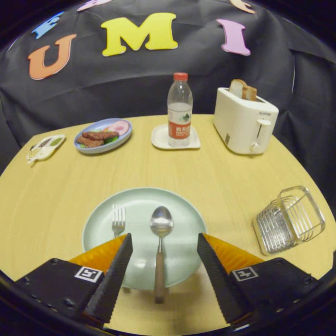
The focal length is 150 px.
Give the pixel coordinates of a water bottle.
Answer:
(179, 110)

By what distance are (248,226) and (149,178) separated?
0.820 feet

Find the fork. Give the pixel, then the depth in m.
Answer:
[118, 220], 0.256 m

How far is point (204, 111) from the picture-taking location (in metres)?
0.708

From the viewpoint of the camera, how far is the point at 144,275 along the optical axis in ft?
0.572

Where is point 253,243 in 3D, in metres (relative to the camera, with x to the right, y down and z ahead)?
(0.157, 0.157, 0.208)

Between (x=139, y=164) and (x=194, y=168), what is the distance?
0.143 meters

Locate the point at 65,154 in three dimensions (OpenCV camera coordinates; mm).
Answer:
(-364, -58, 440)

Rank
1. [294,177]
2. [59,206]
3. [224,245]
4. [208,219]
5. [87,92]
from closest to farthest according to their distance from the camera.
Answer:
[224,245] < [208,219] < [59,206] < [294,177] < [87,92]

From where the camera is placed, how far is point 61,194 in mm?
310

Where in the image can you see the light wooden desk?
(50, 196)

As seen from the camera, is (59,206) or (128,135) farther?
(128,135)

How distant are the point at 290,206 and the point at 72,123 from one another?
0.997 meters

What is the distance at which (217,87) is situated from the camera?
608 millimetres

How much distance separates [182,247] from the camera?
0.707 ft

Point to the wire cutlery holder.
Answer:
(289,220)

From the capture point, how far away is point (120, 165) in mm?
386

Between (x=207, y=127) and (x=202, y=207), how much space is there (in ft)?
1.168

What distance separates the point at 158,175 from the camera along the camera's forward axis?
0.355m

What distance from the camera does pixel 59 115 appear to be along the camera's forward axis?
0.624 m

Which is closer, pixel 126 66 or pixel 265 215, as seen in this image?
pixel 265 215

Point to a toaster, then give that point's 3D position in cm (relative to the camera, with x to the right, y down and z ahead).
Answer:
[244,121], at (18.6, -13.0, 31.4)

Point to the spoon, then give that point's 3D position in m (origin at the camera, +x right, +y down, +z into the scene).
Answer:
(160, 242), at (-0.012, 0.142, 0.222)
